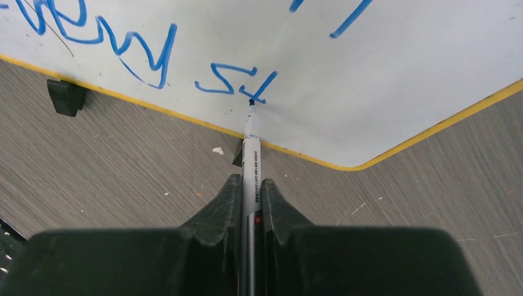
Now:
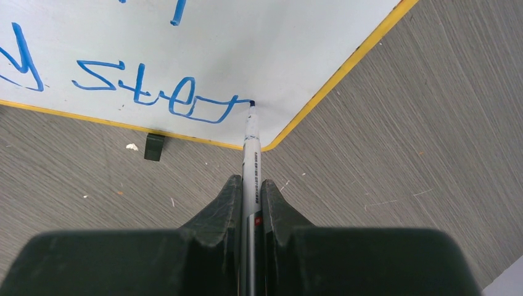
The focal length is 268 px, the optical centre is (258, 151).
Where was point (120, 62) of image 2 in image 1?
[254, 68]
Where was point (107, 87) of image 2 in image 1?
[226, 91]
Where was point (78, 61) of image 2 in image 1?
[211, 64]
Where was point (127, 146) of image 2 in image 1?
[214, 149]
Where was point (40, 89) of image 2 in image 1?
[159, 87]
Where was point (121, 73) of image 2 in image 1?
[249, 78]
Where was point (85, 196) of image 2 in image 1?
[166, 193]
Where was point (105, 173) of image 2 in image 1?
[189, 173]
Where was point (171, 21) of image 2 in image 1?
[331, 34]
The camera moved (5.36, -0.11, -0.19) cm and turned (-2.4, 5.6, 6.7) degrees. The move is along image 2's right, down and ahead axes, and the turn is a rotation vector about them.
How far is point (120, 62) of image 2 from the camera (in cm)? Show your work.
Match in image 1: (254, 68)
Lens distortion: small
Without the rotation = (254, 68) rotated by (2.4, -5.6, -6.7) degrees = (217, 57)
Parallax in x = 217 - 120 = 97 px
Pixels from centre = 217 - 258 = -41 px
Depth = (focal length * move right - pixels from centre * move ahead) / parallax = (268 * 5.36 - (-41) * (-0.19)) / 97 = (1436.48 - 7.79) / 97 = 1428.69 / 97 = 14.7 cm
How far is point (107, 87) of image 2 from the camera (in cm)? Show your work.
Match in image 1: (226, 91)
Lens distortion: small
Without the rotation = (226, 91) rotated by (2.4, -5.6, -6.7) degrees = (191, 84)
Parallax in x = 191 - 107 = 84 px
Pixels from centre = 191 - 258 = -67 px
Depth = (focal length * move right - pixels from centre * move ahead) / parallax = (268 * 5.36 - (-67) * (-0.19)) / 84 = (1436.48 - 12.73) / 84 = 1423.75 / 84 = 16.9 cm
